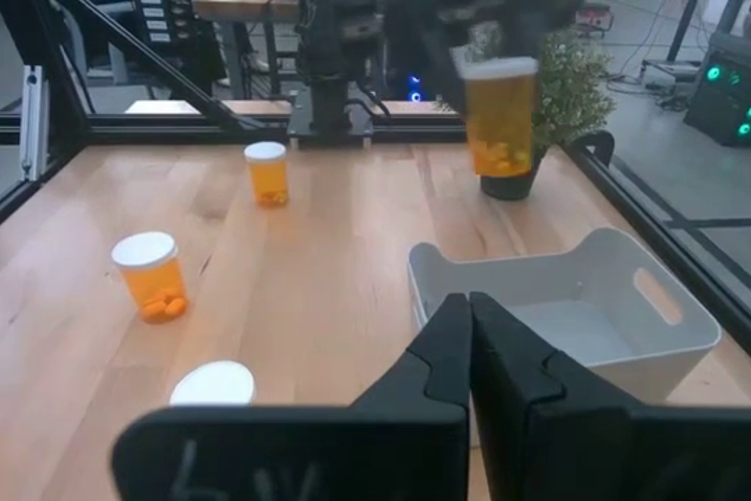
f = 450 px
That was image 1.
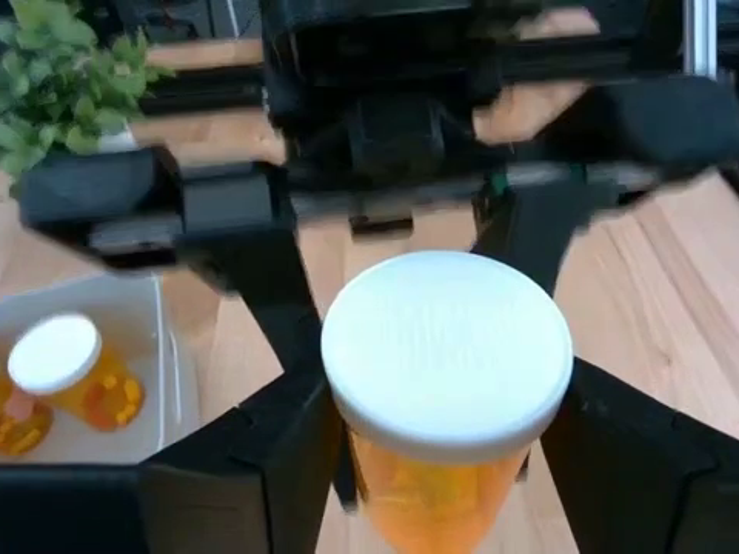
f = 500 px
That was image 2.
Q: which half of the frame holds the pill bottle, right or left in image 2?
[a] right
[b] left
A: [b] left
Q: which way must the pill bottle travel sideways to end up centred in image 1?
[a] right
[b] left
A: [a] right
